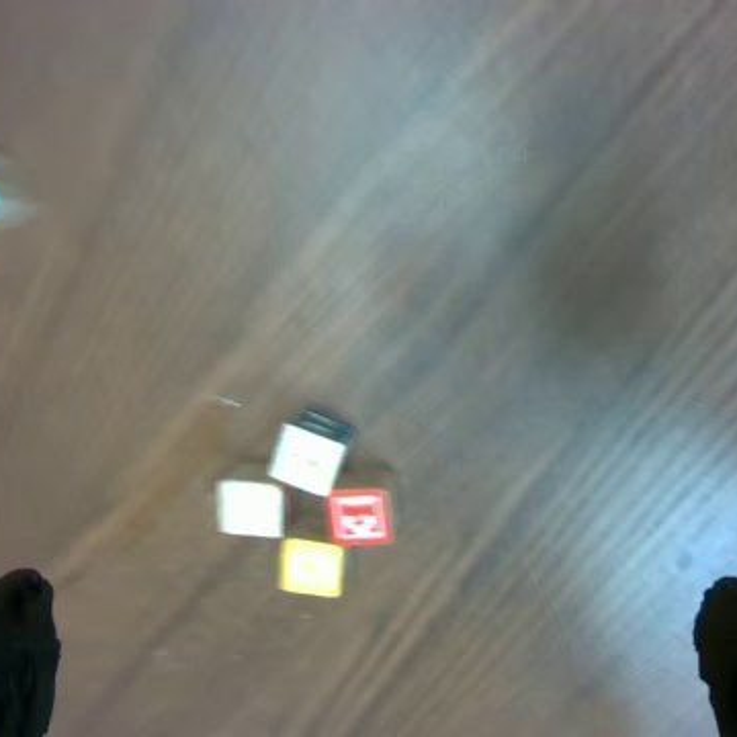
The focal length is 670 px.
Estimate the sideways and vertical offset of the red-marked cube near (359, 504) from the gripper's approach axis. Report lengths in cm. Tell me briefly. Shift 1.7cm left and 12.8cm down.
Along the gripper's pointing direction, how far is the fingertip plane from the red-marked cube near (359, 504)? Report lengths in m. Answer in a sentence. The red-marked cube near (359, 504) lies ahead of the gripper tips, along the gripper axis, by 0.199m.
